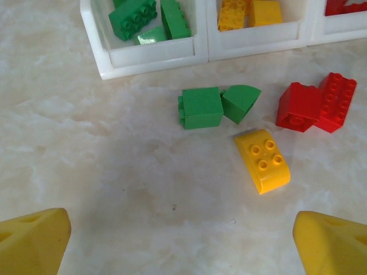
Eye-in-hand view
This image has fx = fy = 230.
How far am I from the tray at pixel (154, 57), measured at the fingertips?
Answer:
7.6 in
